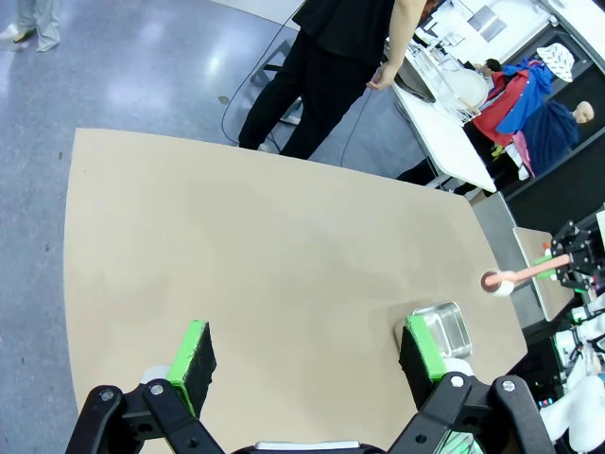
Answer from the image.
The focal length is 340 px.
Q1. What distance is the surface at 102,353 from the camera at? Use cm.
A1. 32.2 centimetres

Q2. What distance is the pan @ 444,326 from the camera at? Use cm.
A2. 66.7 centimetres

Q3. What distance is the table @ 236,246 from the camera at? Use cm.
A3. 49.9 centimetres

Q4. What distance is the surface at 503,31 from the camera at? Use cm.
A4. 373.9 centimetres

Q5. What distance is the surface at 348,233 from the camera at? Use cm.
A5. 66.0 centimetres

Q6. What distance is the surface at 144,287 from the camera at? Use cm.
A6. 39.0 centimetres

